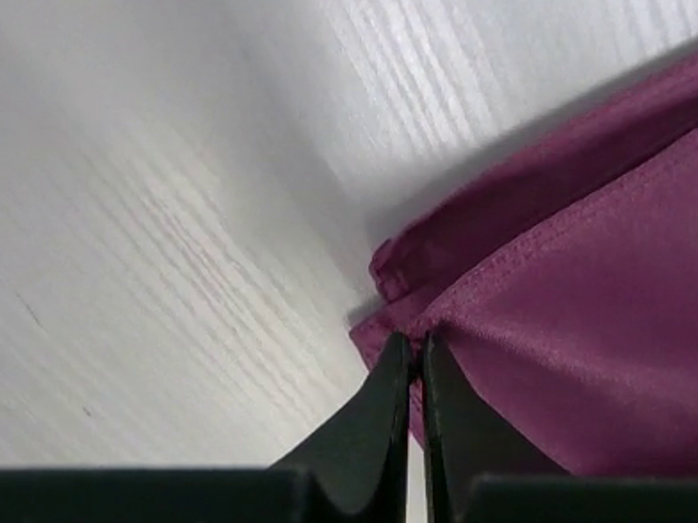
### Point (136, 11): more than 36cm from the lens or not?
A: No
B: Yes
A

### Which of point (81, 454) and point (456, 38) is the camera farther from?
A: point (81, 454)
B: point (456, 38)
A

### I'd like the distance from the camera to point (57, 303).
A: 8cm
B: 18cm
B

### Range to point (401, 13)?
A: 8cm
B: 16cm
B

### How far does point (371, 431) lie from the point of view of this shot?
A: 2cm
B: 9cm
C: 4cm
D: 1cm
B

### What's the straight distance from point (81, 454) over to point (456, 38)?
A: 9cm
B: 15cm
B

### how far point (522, 338) from point (57, 303)
A: 12cm
B: 22cm
A

### Estimate the real-world distance between point (371, 431) and point (401, 13).
A: 48cm
B: 22cm
C: 104cm
D: 10cm
D

